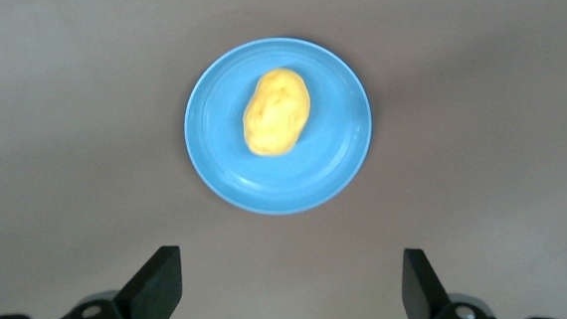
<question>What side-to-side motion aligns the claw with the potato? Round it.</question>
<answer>0.03 meters left</answer>
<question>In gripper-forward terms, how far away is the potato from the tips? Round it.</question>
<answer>0.22 meters</answer>
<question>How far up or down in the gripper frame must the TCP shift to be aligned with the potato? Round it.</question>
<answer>0.04 meters up</answer>
